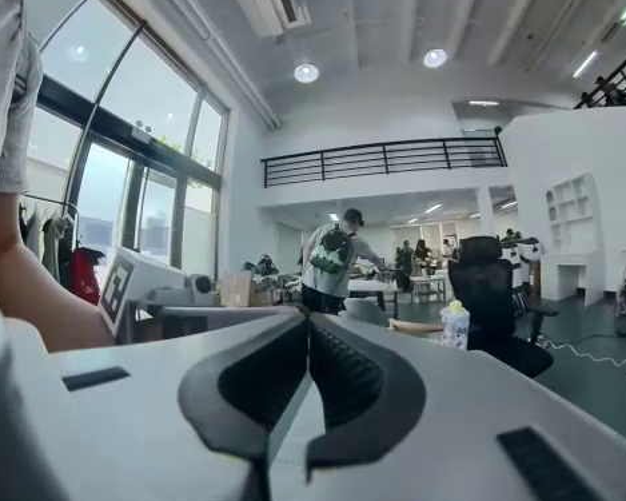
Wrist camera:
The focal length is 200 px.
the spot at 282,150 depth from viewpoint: 486 centimeters
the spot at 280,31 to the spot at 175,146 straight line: 294 centimeters
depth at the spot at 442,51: 246 centimeters
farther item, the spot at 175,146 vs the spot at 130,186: the spot at 175,146
